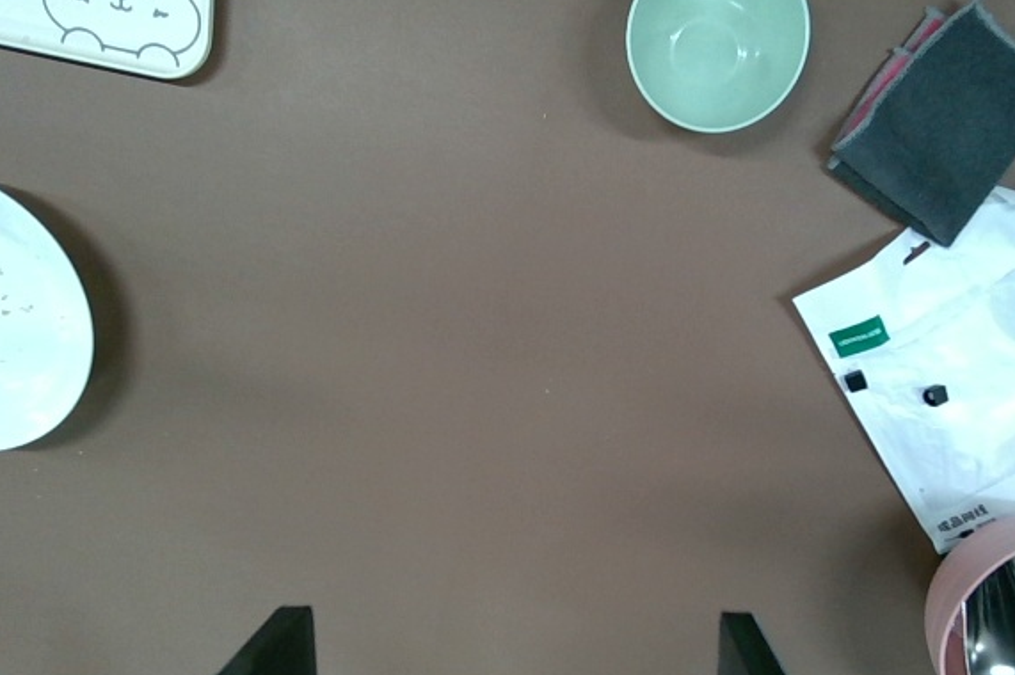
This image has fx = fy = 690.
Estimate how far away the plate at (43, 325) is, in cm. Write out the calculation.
Actual span: about 16.3 cm
Edge pixels: (44, 228), (44, 434)
Apparent span = 434 - 228 = 206 px
Distance = focal length * actual span / apparent span = 690 * 16.3 / 206 = 54.6 cm
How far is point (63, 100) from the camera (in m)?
0.522
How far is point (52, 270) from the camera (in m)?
0.532
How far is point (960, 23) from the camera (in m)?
0.472
